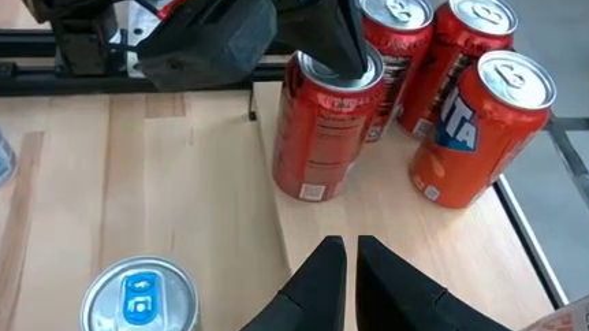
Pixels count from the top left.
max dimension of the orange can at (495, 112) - 12.4 centimetres
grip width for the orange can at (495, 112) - 6.1 centimetres
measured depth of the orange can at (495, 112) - 28.2 centimetres
